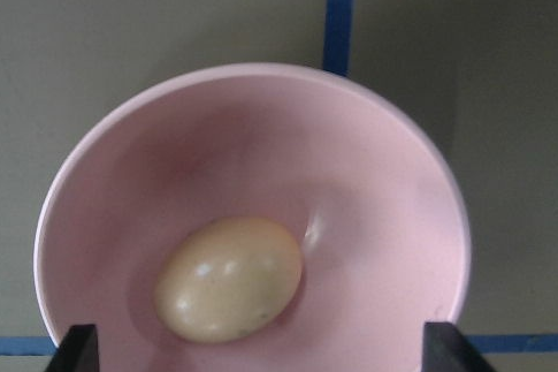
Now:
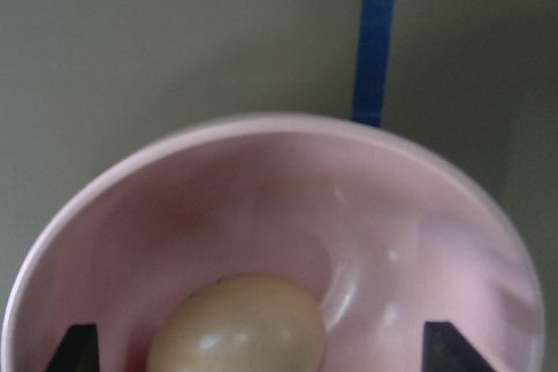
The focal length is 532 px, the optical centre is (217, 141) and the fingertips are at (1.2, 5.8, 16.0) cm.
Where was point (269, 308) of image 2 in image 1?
[254, 240]
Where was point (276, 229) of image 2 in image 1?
[260, 176]
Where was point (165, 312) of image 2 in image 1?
[168, 249]
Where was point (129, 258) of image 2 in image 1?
[137, 199]
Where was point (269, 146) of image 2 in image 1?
[252, 96]
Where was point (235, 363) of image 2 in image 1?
[227, 285]
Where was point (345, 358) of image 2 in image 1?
[318, 282]
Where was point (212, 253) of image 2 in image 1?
[206, 198]
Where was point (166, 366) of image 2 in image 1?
[169, 289]
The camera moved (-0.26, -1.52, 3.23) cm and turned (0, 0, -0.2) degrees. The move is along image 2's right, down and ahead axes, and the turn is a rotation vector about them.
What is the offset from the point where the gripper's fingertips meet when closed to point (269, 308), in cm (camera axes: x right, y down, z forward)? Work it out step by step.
Match in image 1: (254, 240)
Lens distortion: small
Corrected for the turn = (254, 240) rotated by (0, 0, 0.2) degrees = (254, 240)
Shift in y = 240 − 308 = -68 px
Pixels from centre = 240 − 141 = 99 px
Depth = (focal length × move down − pixels from centre × move ahead) ÷ shift = (532 × (-1.52) − 99 × 3.23) ÷ (-68) = (-808.64 − 319.77) ÷ (-68) = -1128.41 ÷ (-68) = 16.6 cm
Right of the camera = (x − centre x) × depth ÷ focal length = (269 − 217) × 16.6 ÷ 532 = 1.6 cm
Down from the camera = (y − centre y) × depth ÷ focal length = (308 − 141) × 16.6 ÷ 532 = 5.2 cm
From the fingertips = (right, down, depth) − fingertips = (1.6, 5.2, 16.6) − (1.2, 5.8, 16.0) = (0.4, -0.6, 0.6) cm
Between the fingers? maybe
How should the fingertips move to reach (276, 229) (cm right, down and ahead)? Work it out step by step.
Match in image 1: (260, 176)
Lens distortion: small
Corrected for the turn = (260, 176) rotated by (0, 0, 0.2) degrees = (260, 176)
Shift in y = 176 − 229 = -53 px
Pixels from centre = 176 − 141 = 35 px
Depth = (focal length × move down − pixels from centre × move ahead) ÷ shift = (532 × (-1.52) − 35 × 3.23) ÷ (-53) = (-808.64 − 113.05) ÷ (-53) = -921.69 ÷ (-53) = 17.4 cm
Right of the camera = (x − centre x) × depth ÷ focal length = (276 − 217) × 17.4 ÷ 532 = 1.9 cm
Down from the camera = (y − centre y) × depth ÷ focal length = (229 − 141) × 17.4 ÷ 532 = 2.9 cm
From the fingertips = (right, down, depth) − fingertips = (1.9, 2.9, 17.4) − (1.2, 5.8, 16.0) = (0.7, -2.9, 1.4) cm
Between the fingers? no
